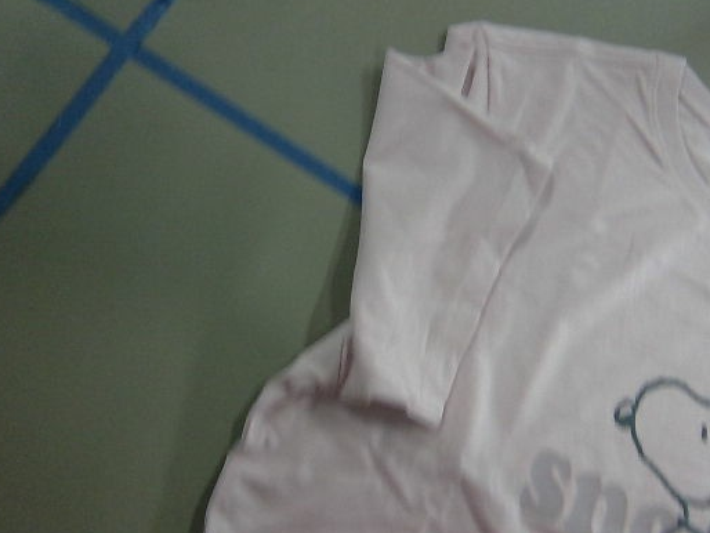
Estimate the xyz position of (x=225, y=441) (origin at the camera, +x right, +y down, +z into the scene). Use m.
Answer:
(-0.062, 0.084, 0.308)

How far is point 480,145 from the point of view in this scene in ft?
1.258

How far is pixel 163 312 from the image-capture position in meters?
0.318

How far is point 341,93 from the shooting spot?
373 millimetres

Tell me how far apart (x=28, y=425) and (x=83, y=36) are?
0.655ft

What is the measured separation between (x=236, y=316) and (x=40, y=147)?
0.418 feet

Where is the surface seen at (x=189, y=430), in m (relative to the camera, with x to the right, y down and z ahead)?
(-0.078, 0.078, 0.305)

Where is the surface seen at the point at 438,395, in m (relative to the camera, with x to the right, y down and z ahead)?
(0.044, 0.068, 0.337)

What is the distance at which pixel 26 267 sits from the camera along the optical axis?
1.016 ft

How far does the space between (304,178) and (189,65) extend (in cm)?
8.7

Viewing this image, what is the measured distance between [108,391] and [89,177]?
0.107 m

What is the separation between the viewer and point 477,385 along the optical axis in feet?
1.126

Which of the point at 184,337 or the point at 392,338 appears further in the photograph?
the point at 392,338

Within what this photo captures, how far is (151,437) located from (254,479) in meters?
0.052

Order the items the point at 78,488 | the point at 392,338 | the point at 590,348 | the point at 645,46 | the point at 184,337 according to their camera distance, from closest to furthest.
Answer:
the point at 78,488
the point at 184,337
the point at 392,338
the point at 590,348
the point at 645,46

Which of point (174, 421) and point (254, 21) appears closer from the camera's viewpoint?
point (174, 421)

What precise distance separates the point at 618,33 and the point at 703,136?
90mm

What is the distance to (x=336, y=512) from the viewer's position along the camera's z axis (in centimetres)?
30.9

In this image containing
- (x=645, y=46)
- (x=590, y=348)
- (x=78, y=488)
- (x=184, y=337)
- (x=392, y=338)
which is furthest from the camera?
(x=645, y=46)

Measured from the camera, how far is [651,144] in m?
0.416

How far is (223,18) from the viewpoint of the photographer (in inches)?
14.49

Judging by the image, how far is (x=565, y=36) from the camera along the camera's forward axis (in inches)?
16.63

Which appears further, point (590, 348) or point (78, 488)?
point (590, 348)
